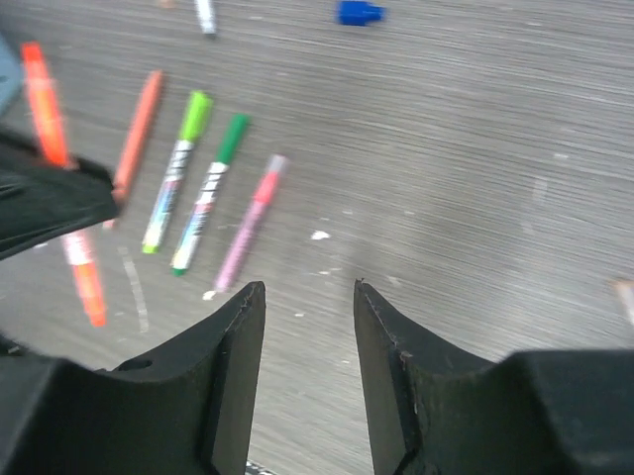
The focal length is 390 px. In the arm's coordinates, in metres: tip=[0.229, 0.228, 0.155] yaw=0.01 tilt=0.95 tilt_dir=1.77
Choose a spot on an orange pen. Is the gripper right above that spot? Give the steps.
Orange pen: pixel (41, 89)
Going straight down, the gripper lands at: (360, 275)
Offset right in the picture ≈ -0.090 m
Offset up in the picture ≈ 0.073 m
Picture right, in the arm's axes = (cos(yaw), sin(yaw)) = (cos(0.01), sin(0.01)) = (1.000, 0.010)
Picture up, in the arm's axes = (-sin(yaw), cos(yaw)) = (-0.010, 1.000)
Move = offset right × picture right + offset up × picture up = -0.090 × (1.000, 0.010) + 0.073 × (-0.010, 1.000) = (-0.091, 0.072) m
New position = tip + move = (0.229, 0.228) + (-0.091, 0.072) = (0.138, 0.300) m
Distance to move = √((-0.091)² + 0.072²) = 0.116 m
Lined up (within 0.02 m)? 0.116 ≥ 0.02, so no
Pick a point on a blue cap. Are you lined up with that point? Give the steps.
Blue cap: pixel (360, 19)
Going straight down, the gripper lands at: (360, 275)
Offset right in the picture ≈ 0.004 m
Offset up in the picture ≈ 0.187 m
Picture right, in the arm's axes = (cos(yaw), sin(yaw)) = (cos(0.01), sin(0.01)) = (1.000, 0.010)
Picture up, in the arm's axes = (-sin(yaw), cos(yaw)) = (-0.010, 1.000)
Move = offset right × picture right + offset up × picture up = 0.004 × (1.000, 0.010) + 0.187 × (-0.010, 1.000) = (0.002, 0.187) m
New position = tip + move = (0.229, 0.228) + (0.002, 0.187) = (0.231, 0.415) m
Distance to move = √(0.002² + 0.187²) = 0.187 m
Lined up (within 0.02 m)? 0.187 ≥ 0.02, so no
